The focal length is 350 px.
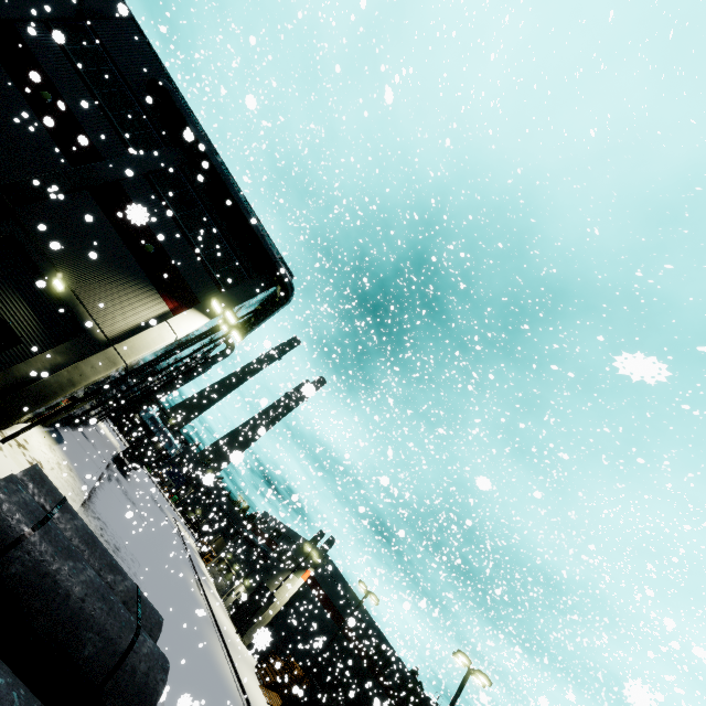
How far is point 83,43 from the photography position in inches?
671

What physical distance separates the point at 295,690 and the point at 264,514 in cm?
5272

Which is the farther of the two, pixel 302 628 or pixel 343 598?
pixel 343 598

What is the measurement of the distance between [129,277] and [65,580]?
57.1 feet

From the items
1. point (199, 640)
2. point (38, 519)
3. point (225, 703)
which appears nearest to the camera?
point (38, 519)

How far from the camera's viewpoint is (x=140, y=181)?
1805 centimetres

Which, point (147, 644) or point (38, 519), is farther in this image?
point (147, 644)

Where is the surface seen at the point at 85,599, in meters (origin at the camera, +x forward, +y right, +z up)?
(2.94, -2.23, -2.06)

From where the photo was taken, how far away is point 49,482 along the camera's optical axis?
3760mm

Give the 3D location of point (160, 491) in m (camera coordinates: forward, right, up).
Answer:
(74.06, -40.39, -29.05)

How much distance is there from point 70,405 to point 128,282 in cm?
615

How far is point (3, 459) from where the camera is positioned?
487 inches

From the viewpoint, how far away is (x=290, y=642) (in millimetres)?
36031

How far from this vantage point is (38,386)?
14539 mm

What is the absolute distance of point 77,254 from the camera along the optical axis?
16.2 meters

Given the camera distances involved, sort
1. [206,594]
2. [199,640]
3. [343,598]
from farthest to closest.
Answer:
[343,598]
[206,594]
[199,640]

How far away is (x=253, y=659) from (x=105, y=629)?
40325 mm

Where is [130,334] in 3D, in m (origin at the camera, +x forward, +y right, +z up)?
(16.72, -10.53, 0.86)

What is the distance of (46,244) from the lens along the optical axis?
51.3 feet

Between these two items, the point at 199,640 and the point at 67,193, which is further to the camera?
the point at 199,640

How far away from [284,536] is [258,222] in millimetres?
42609

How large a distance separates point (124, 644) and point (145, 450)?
44.6 m

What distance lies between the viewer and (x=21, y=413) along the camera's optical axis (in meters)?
14.1
